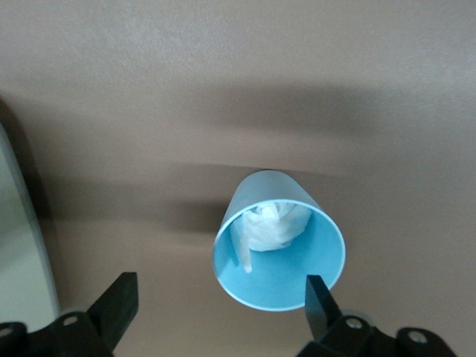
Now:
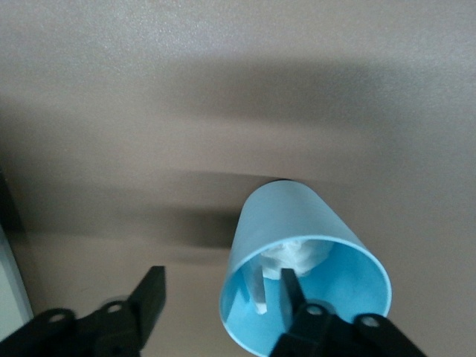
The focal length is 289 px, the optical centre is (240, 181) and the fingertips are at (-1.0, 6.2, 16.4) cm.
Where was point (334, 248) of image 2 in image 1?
[309, 224]
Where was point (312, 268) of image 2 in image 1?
[291, 238]
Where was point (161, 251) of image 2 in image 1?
[165, 234]
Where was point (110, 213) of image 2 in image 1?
[124, 201]
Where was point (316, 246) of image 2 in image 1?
[293, 221]
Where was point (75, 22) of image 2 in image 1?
[101, 46]
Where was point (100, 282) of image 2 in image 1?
[114, 262]
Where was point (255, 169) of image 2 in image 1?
[245, 161]
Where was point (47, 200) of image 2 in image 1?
[72, 189]
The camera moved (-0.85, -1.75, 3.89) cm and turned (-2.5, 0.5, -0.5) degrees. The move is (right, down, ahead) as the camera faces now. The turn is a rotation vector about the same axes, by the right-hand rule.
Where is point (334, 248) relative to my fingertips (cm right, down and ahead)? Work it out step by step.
Same point in image 1: (309, 224)
Lens distortion: small
Corrected for the turn = (309, 224) rotated by (2.5, -0.5, 0.5) degrees = (306, 212)
Shift in y = 212 - 248 = -36 px
Pixels from centre = 212 - 181 = 31 px
Depth = (focal length * move down - pixels from centre * move ahead) / shift = (289 * (-1.75) - 31 * 3.89) / (-36) = (-505.75 - 120.59) / (-36) = -626.34 / (-36) = 17.4 cm
Right of the camera = (x - centre x) * depth / focal length = (334 - 240) * 17.4 / 289 = 5.7 cm
Down from the camera = (y - centre y) * depth / focal length = (248 - 181) * 17.4 / 289 = 4.0 cm
Offset = (right, down, depth) - fingertips = (5.7, 4.0, 17.4) - (-1.0, 6.2, 16.4) = (6.7, -2.2, 1.0) cm
Would the fingertips close on that exact spot? no
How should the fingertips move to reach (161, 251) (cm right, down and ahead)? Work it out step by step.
Same point in image 1: (165, 234)
Lens distortion: small
Corrected for the turn = (165, 234) rotated by (2.5, -0.5, 0.5) degrees = (162, 221)
Shift in y = 221 - 251 = -30 px
Pixels from centre = 221 - 181 = 40 px
Depth = (focal length * move down - pixels from centre * move ahead) / shift = (289 * (-1.75) - 40 * 3.89) / (-30) = (-505.75 - 155.6) / (-30) = -661.35 / (-30) = 22.0 cm
Right of the camera = (x - centre x) * depth / focal length = (161 - 240) * 22.0 / 289 = -6.0 cm
Down from the camera = (y - centre y) * depth / focal length = (251 - 181) * 22.0 / 289 = 5.3 cm
Offset = (right, down, depth) - fingertips = (-6.0, 5.3, 22.0) - (-1.0, 6.2, 16.4) = (-5.0, -0.9, 5.6) cm
Would the fingertips close on that exact spot? no
